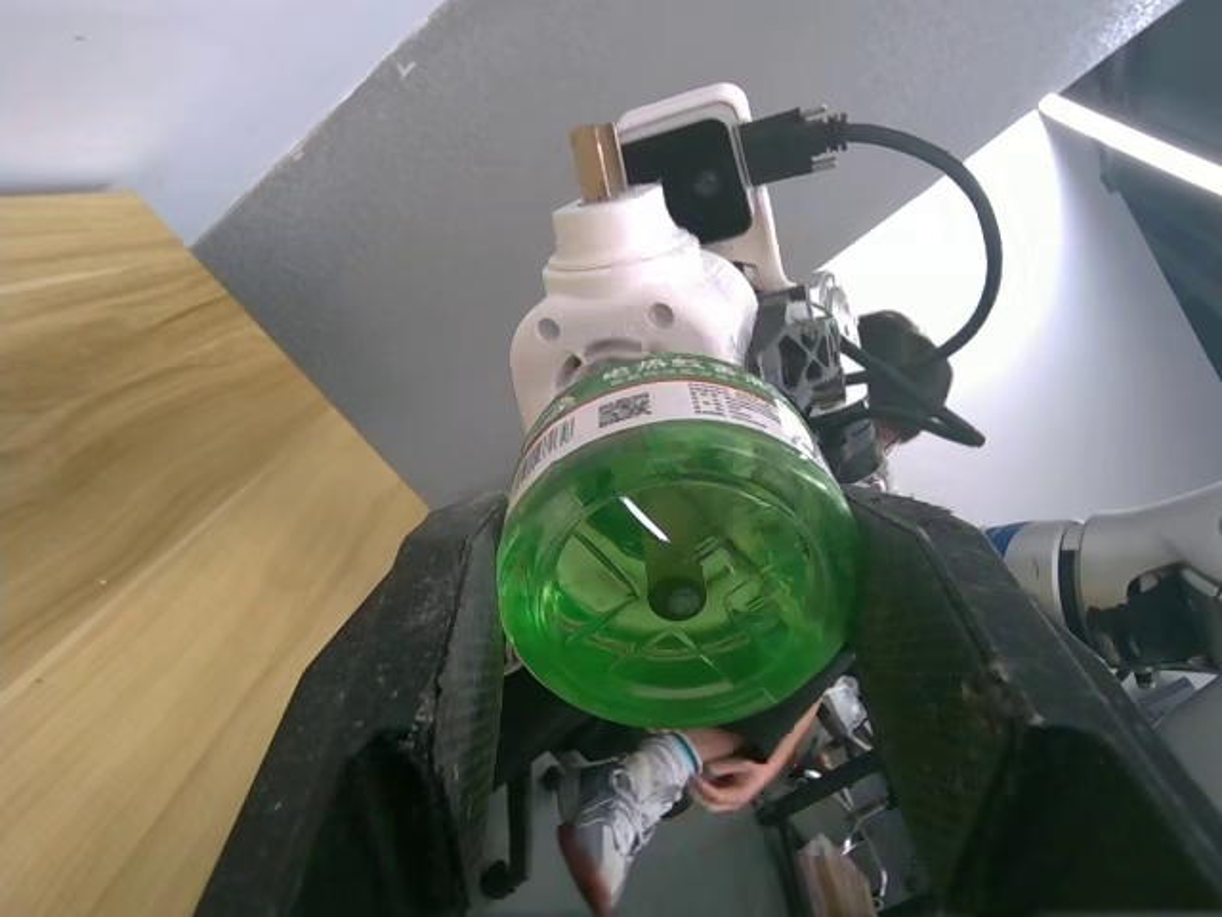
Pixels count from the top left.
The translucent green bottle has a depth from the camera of 4 in.
